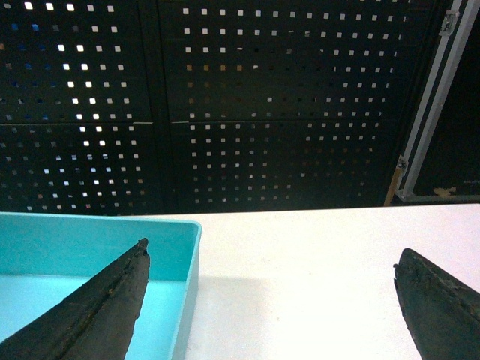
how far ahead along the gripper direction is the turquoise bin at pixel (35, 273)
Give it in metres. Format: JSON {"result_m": 0.214}
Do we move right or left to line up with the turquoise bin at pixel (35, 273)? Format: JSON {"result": "left"}
